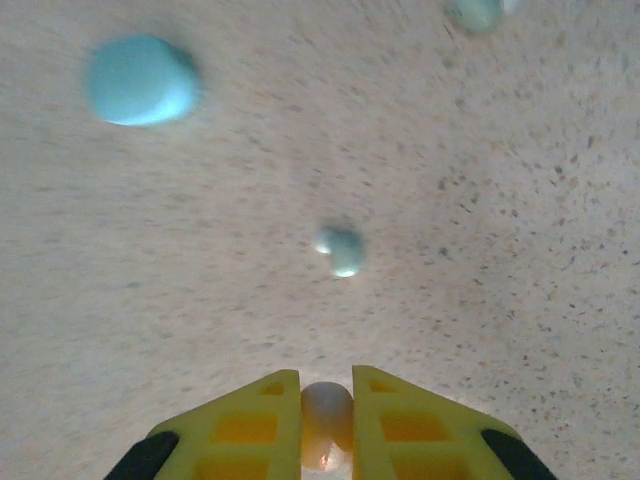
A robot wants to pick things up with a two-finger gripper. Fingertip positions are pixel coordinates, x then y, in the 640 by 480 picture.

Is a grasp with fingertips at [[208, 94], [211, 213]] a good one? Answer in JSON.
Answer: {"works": false, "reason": "finger_hits_object"}

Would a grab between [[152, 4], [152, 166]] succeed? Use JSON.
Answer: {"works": true}

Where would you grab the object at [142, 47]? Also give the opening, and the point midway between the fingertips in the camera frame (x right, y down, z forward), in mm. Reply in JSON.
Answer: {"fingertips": [[147, 28], [159, 145]], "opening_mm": 62, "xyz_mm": [-92, -85, 213]}

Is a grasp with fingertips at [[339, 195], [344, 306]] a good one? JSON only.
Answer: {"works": true}

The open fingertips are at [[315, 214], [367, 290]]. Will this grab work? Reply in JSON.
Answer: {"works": true}

